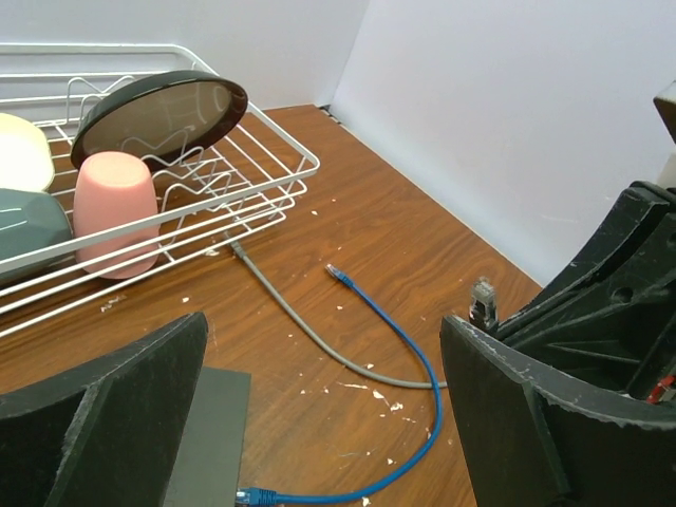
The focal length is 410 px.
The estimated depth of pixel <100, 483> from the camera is 8 cm.
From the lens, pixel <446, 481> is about 41 cm away.
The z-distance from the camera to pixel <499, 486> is 9 cm.
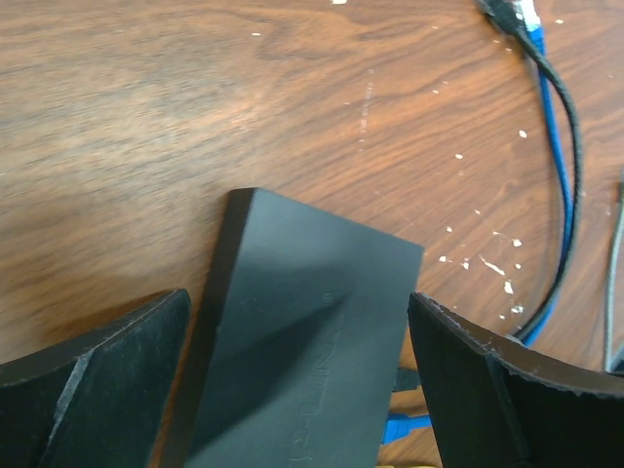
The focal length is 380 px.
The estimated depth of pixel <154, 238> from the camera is 15 cm.
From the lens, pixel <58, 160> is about 13 cm away.
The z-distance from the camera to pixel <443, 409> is 11 cm.
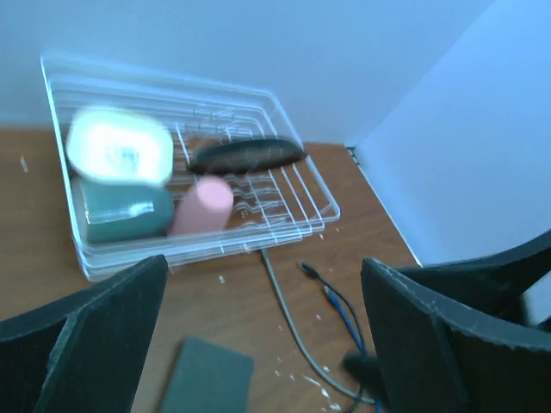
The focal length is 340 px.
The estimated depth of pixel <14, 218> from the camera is 42 cm.
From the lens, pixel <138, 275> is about 12 cm away.
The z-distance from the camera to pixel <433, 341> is 8 cm.
